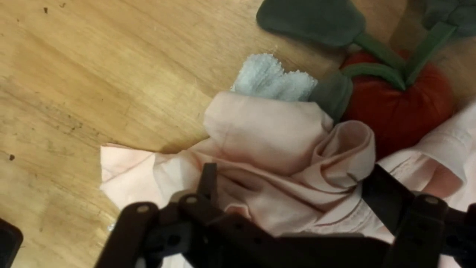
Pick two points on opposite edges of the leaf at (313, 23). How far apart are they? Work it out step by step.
Physical size ~ 7.8 cm
Endpoints: (257, 23), (364, 23)
Size in the image = 364 - 257 = 107 px
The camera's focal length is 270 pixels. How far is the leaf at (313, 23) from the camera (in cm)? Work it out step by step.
Depth = focal length * physical size / size in the image = 270 * 7.8 / 107 = 19.7 cm
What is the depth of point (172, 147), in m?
0.250
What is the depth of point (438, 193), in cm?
15.6
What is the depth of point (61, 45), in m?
0.239
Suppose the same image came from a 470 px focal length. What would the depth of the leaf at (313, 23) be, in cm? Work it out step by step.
Depth = focal length * physical size / size in the image = 470 * 7.8 / 107 = 34.3 cm
